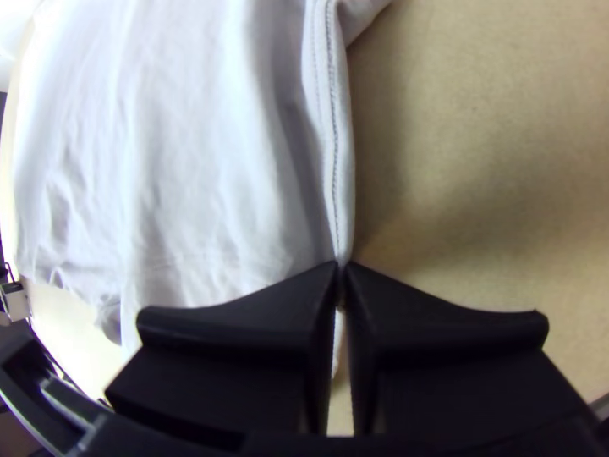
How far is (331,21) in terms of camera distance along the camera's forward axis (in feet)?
0.311

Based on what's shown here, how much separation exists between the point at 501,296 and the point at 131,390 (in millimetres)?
130

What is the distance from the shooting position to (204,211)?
5.62 inches

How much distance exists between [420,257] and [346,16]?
10.7 cm

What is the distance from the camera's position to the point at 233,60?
118mm

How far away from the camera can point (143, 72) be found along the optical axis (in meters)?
0.149

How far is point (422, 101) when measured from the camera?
102 mm

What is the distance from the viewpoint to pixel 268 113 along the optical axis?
0.115 metres

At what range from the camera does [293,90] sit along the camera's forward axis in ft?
0.376

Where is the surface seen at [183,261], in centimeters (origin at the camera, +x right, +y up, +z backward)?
(-6.9, -2.0, -15.4)

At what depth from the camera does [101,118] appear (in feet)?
0.540

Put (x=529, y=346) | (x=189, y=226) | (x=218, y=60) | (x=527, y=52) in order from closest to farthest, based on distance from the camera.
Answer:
(x=529, y=346)
(x=527, y=52)
(x=218, y=60)
(x=189, y=226)

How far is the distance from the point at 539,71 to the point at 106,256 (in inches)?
11.27

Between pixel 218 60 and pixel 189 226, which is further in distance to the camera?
pixel 189 226

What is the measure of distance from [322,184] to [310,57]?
0.053 m

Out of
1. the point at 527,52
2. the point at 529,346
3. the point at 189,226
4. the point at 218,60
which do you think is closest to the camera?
the point at 529,346

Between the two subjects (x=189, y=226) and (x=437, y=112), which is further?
(x=189, y=226)

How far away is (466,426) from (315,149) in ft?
0.351

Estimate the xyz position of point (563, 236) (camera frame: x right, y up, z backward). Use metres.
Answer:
(0.110, -0.008, -0.088)

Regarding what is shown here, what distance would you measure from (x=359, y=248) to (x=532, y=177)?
0.264 ft

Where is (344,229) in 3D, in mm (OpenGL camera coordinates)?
(16, -1, -115)

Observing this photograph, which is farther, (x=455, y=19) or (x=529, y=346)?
(x=455, y=19)

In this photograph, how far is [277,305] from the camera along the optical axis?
62mm
